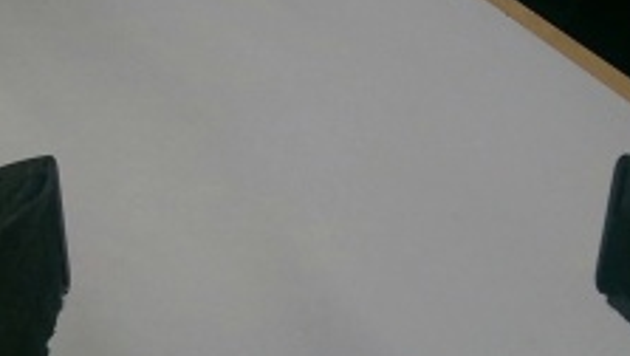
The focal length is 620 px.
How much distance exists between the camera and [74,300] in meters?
0.175

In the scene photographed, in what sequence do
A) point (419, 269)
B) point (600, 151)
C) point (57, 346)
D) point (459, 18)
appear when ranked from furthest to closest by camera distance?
1. point (459, 18)
2. point (600, 151)
3. point (419, 269)
4. point (57, 346)

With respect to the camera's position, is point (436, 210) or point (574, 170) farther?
point (574, 170)

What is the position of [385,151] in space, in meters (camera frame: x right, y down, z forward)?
(0.032, -0.012, 0.281)

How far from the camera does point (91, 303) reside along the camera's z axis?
17.7cm

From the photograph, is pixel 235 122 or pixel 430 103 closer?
pixel 235 122

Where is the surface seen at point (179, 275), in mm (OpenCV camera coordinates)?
(-43, 31, 194)

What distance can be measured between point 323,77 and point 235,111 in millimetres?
62

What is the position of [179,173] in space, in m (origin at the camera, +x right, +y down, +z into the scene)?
(-0.050, -0.002, 0.225)

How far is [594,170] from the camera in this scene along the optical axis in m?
0.336

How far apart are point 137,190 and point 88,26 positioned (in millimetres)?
100

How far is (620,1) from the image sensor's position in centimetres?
157.7

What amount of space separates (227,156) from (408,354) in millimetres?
99

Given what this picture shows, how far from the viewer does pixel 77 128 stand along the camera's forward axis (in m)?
0.223

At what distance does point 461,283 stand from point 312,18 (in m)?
0.179

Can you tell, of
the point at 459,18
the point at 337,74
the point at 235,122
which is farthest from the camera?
the point at 459,18

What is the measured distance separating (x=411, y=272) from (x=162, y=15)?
0.172 metres

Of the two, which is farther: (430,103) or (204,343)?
(430,103)

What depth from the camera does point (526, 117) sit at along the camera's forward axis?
0.352 meters

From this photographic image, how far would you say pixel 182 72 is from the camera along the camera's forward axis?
0.269 metres

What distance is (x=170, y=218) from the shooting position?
8.24 inches

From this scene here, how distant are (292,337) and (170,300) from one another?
0.129 feet

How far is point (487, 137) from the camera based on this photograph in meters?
0.321
